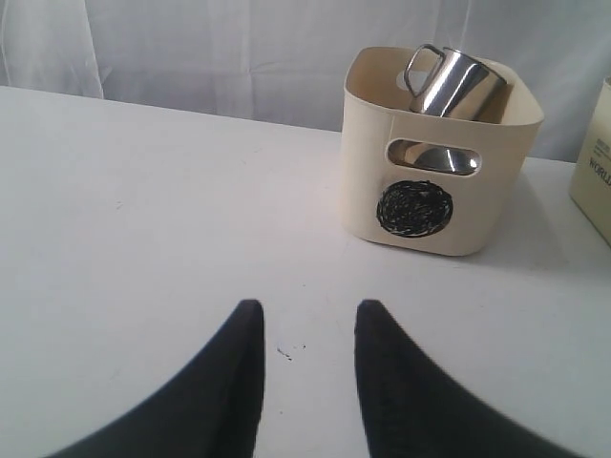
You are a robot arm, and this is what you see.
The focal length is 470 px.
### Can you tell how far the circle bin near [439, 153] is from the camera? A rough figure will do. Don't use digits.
forty-two centimetres

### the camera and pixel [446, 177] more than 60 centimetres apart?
nope

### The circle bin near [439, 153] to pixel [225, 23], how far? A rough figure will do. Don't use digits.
forty-five centimetres

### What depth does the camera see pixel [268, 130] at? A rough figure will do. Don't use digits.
seventy-two centimetres

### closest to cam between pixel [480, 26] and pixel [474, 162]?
pixel [474, 162]

